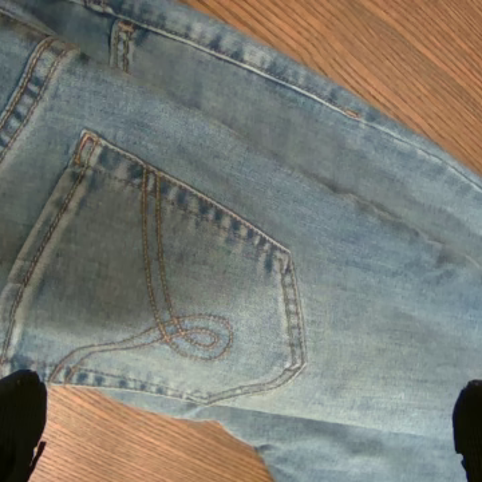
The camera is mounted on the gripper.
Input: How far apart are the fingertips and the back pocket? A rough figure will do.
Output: 179 mm
